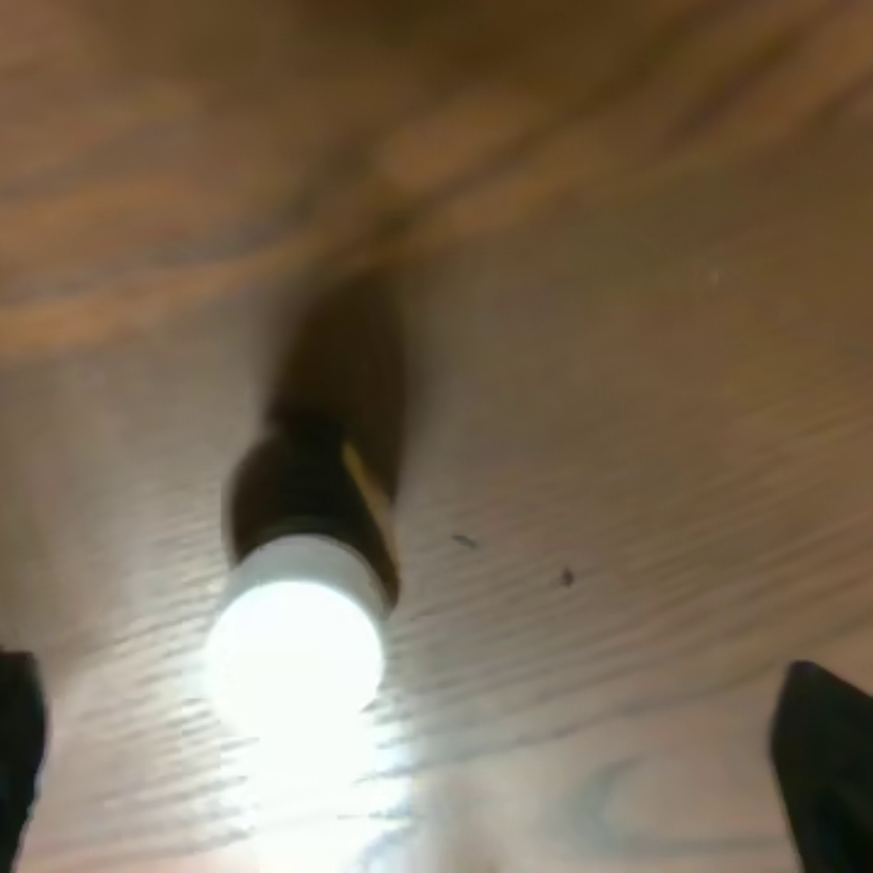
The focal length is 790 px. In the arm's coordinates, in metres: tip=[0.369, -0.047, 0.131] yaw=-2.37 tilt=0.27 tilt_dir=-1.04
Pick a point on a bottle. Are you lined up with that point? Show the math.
Bottle: pixel (299, 609)
Going straight down, the gripper lands at: (392, 605)
Offset right in the picture ~ -0.016 m
Offset up in the picture ~ 0.000 m
Picture right, in the arm's axes = (cos(yaw), sin(yaw)) = (cos(-2.37), sin(-2.37)) = (-0.717, -0.697)
Picture up, in the arm's axes = (-sin(yaw), cos(yaw)) = (0.697, -0.717)
Move = offset right * picture right + offset up * picture up = -0.016 * (-0.717, -0.697) + 0.000 * (0.697, -0.717) = (0.011, 0.011) m
New position = tip + move = (0.369, -0.047) + (0.011, 0.011) = (0.380, -0.036) m
Distance to move = sqrt(0.011**2 + 0.011**2) = 0.016 m
Lined up (within 0.02 m)? 0.016 < 0.02, so yes
